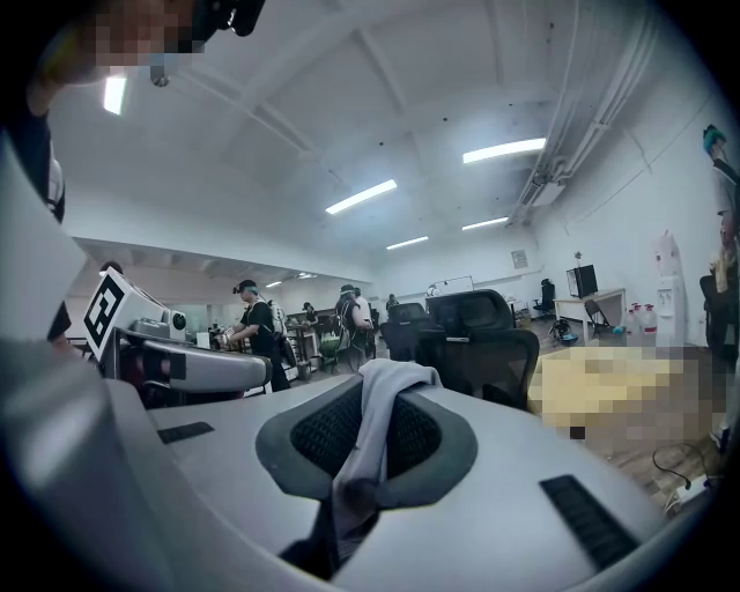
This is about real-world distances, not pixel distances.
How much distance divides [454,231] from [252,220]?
554.1 cm

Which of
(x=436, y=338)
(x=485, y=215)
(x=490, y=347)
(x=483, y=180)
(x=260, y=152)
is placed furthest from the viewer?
(x=485, y=215)

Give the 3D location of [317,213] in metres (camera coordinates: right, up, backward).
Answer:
(-1.340, 1.950, -3.972)

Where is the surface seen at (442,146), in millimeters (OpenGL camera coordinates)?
(1234, 2577, -2417)

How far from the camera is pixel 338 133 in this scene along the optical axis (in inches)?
84.46

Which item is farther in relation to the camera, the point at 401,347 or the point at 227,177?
the point at 227,177

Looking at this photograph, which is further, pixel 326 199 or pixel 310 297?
pixel 310 297

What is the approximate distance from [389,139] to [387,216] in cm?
218.9

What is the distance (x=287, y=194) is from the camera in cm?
321.8

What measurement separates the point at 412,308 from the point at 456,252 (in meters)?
4.452

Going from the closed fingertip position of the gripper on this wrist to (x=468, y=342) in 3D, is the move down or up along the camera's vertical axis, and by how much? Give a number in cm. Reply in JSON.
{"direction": "down", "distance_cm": 13.8}

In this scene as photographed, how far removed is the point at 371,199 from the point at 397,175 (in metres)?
0.848

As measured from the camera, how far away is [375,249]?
6042mm

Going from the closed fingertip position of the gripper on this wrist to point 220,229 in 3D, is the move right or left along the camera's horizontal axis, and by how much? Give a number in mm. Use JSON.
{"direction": "left", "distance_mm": 2718}

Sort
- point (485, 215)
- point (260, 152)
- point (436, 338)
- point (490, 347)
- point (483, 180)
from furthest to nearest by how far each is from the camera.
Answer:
1. point (485, 215)
2. point (483, 180)
3. point (260, 152)
4. point (436, 338)
5. point (490, 347)

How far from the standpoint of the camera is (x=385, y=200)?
3819 millimetres

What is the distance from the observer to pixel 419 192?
3613 millimetres

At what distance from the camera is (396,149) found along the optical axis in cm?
253.1

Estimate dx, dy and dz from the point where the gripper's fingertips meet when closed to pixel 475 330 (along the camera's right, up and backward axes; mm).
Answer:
(388, -85, -474)

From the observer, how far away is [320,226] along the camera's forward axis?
4522 millimetres

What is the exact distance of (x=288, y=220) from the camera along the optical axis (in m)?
3.696

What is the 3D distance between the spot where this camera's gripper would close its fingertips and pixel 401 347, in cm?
157.8

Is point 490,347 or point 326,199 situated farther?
point 326,199

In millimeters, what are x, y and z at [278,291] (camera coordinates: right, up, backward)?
(-2795, 22, -4836)

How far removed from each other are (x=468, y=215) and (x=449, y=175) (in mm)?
1945

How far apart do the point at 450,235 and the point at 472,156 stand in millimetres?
3599

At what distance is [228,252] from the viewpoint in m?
2.616
